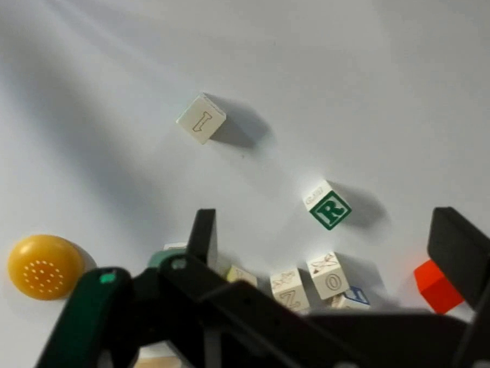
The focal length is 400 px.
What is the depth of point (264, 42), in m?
0.350
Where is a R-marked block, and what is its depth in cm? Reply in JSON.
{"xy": [328, 206], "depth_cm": 36.8}
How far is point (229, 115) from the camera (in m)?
0.369
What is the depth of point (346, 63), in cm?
35.8
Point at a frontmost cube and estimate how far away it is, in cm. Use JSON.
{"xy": [441, 296], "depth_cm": 40.2}
